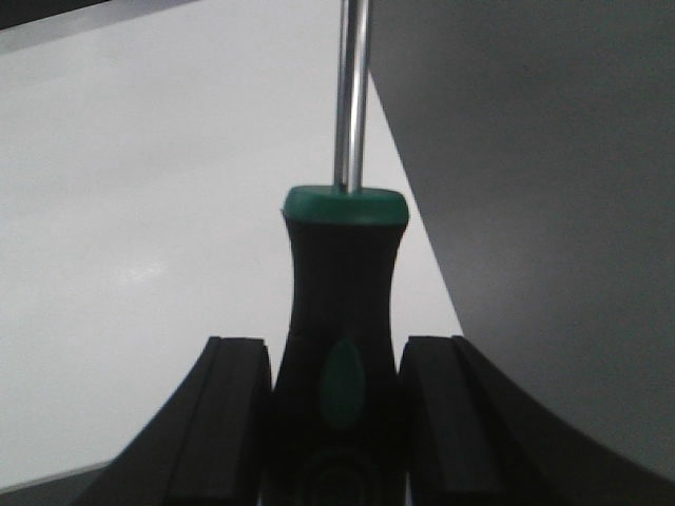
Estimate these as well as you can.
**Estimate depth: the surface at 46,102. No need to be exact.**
about 728 millimetres

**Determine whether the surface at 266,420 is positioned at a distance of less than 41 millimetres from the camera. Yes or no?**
no

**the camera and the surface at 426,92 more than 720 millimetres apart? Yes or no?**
yes

